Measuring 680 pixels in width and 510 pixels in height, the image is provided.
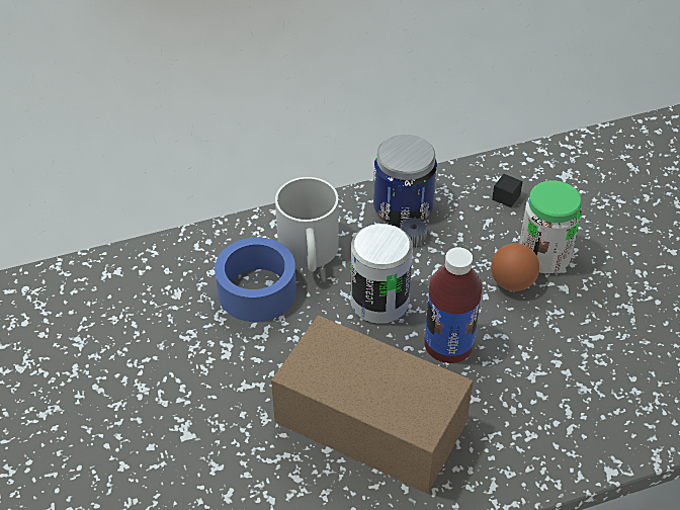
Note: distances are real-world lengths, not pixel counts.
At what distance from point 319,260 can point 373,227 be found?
0.124 m

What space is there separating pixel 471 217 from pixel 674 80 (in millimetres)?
1515

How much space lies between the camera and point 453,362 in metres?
1.285

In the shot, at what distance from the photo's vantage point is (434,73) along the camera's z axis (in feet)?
9.084

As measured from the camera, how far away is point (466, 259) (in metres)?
1.187

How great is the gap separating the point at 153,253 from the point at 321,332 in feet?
1.029

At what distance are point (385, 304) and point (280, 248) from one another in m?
0.157

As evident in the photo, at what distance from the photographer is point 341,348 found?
1.196 metres

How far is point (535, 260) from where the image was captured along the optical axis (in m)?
1.331

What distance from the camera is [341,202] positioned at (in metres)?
1.471

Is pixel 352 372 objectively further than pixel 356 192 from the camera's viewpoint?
No

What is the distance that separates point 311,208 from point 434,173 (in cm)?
17.0

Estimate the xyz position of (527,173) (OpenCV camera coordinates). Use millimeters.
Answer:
(266, -116, 1510)

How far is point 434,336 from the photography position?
1261mm

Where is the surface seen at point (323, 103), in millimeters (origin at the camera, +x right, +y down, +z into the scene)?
(-42, -383, 2688)

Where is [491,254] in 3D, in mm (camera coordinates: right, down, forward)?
(200, -1, 1405)

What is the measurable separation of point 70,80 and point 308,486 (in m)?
1.860

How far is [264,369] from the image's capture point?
1.279 metres

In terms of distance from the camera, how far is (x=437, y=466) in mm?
1160
